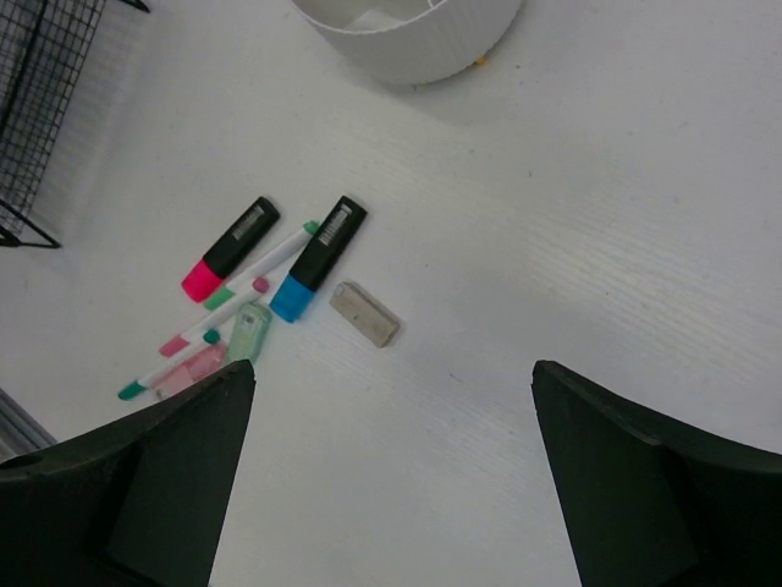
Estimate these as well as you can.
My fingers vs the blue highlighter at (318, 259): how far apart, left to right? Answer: Left: 5.5 centimeters.
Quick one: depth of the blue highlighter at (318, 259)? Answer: 35.8 centimeters.
